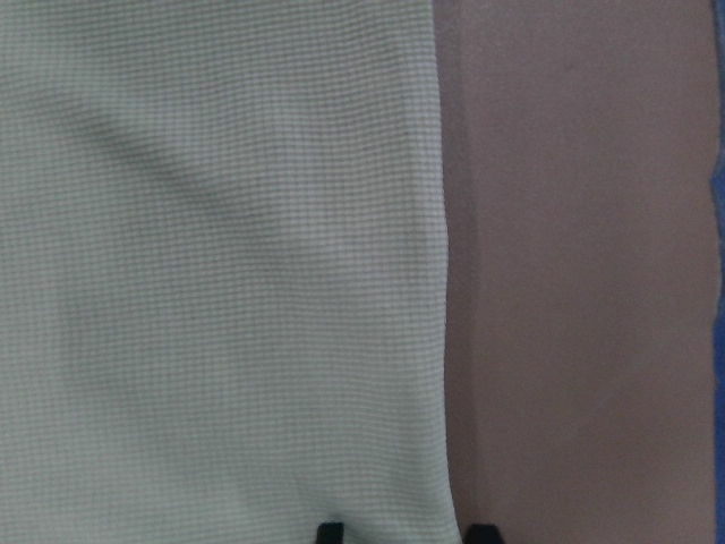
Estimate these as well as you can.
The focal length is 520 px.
> Based on this photo, what's the distance between point (352, 28) and point (214, 517)?
a: 544 mm
b: 74 mm
c: 144 mm
d: 280 mm
c
> distance from camera to point (597, 427)?
a: 150 mm
b: 95 mm
a
> So how far is point (45, 102) from point (597, 427)?
a: 182 mm
b: 103 mm
a
> How far away from the viewer does point (7, 382) sit?
a: 259 mm
b: 150 mm
c: 449 mm
b
